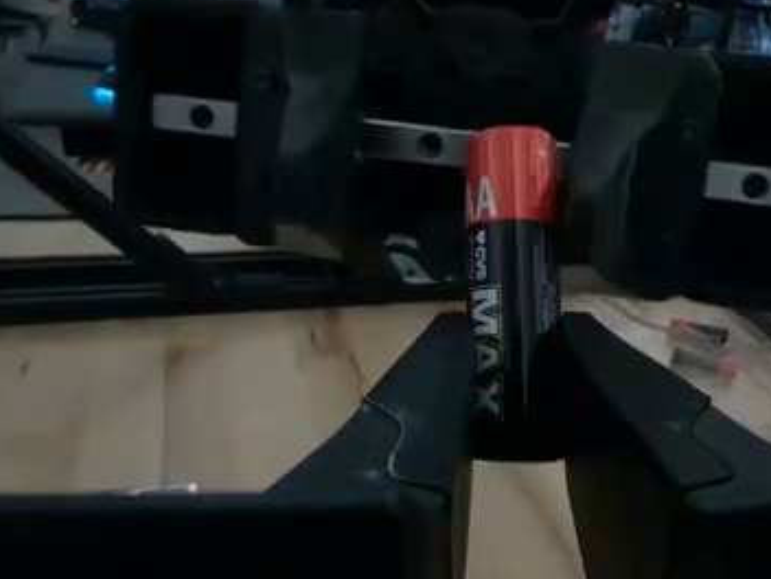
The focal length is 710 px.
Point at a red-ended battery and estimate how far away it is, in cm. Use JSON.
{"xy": [513, 294], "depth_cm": 10.0}
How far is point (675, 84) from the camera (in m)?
0.155
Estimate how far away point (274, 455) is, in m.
0.443
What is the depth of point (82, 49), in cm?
102.1
